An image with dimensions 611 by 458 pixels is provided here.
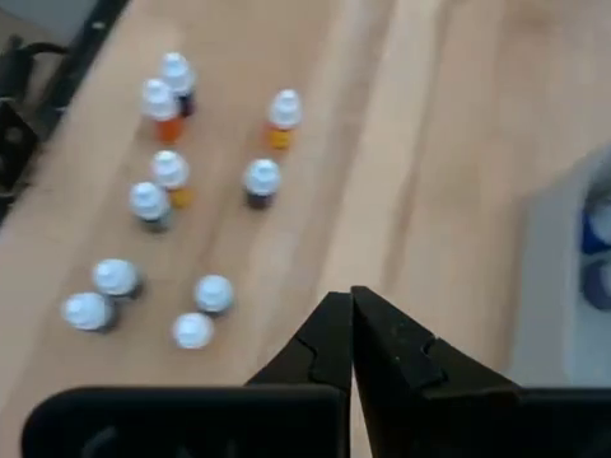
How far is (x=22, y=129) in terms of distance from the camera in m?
0.22

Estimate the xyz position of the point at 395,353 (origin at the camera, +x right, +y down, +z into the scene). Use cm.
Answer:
(1.5, 2.0, 6.8)

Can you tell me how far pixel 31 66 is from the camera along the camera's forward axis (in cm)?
23.9

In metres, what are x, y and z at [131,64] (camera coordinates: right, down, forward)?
(-0.116, -0.110, 0.277)

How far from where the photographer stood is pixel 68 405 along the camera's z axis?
0.04m

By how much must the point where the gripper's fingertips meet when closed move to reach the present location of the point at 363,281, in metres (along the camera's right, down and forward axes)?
(0.025, 0.014, 0.153)

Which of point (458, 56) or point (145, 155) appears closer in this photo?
point (145, 155)

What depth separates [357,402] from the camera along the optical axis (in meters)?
0.24

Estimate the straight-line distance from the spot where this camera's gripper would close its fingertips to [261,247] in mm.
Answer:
153

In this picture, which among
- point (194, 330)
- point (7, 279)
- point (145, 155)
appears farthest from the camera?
point (145, 155)

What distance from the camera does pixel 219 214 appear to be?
0.26m

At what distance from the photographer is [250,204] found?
259 millimetres

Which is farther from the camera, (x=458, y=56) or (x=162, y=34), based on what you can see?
(x=458, y=56)

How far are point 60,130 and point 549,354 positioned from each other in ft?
1.02

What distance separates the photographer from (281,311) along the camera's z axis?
0.811 feet

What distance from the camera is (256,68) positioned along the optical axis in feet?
0.96

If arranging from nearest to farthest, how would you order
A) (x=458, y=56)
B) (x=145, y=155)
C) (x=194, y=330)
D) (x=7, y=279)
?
(x=194, y=330)
(x=7, y=279)
(x=145, y=155)
(x=458, y=56)

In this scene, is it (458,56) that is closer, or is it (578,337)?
(578,337)

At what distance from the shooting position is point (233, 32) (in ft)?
0.98

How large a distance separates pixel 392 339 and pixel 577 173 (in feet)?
0.79

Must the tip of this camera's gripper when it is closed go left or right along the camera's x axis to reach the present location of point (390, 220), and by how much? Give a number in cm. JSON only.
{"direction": "right", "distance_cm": 4.5}

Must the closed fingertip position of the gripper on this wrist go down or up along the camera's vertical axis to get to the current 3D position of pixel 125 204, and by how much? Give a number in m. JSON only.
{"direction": "up", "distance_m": 0.034}

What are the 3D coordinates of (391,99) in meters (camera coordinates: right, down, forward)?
(0.064, -0.096, 0.307)

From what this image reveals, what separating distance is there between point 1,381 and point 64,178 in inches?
4.49

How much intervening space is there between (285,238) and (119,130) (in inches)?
4.94

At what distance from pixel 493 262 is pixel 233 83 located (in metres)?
0.22

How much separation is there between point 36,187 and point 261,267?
0.14m
